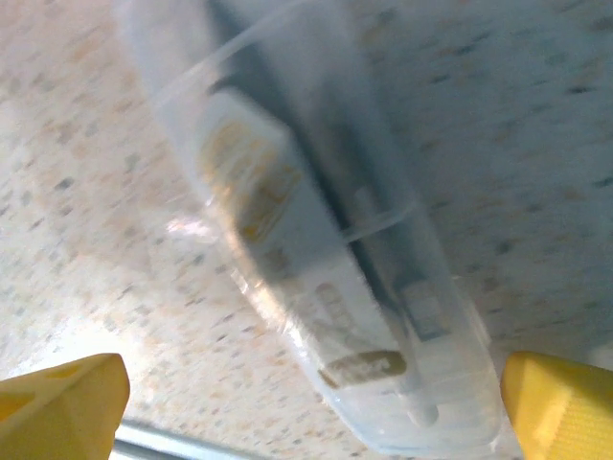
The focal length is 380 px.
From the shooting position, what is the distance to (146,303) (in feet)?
0.405

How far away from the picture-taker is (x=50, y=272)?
13.0 centimetres

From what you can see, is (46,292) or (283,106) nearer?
(283,106)

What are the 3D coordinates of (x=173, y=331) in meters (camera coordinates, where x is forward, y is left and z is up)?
(0.125, 0.045, -0.032)

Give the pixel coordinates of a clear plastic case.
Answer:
[326, 278]

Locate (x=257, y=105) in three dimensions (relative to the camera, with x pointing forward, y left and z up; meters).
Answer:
(0.085, 0.011, 0.029)

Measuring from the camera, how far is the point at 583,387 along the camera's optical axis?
0.071 m

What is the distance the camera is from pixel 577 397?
0.225 feet

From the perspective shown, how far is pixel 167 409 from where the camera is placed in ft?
0.462

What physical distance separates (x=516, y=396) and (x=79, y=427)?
0.097 metres

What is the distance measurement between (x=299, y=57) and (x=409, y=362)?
0.076 meters

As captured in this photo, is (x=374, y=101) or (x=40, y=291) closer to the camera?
(x=374, y=101)

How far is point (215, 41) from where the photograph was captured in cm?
8.5

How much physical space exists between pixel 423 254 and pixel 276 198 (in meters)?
0.039

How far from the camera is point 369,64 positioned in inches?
3.19

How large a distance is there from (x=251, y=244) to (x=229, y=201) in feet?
0.035

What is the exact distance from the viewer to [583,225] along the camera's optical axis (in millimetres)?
82

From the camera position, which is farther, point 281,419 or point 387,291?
point 281,419
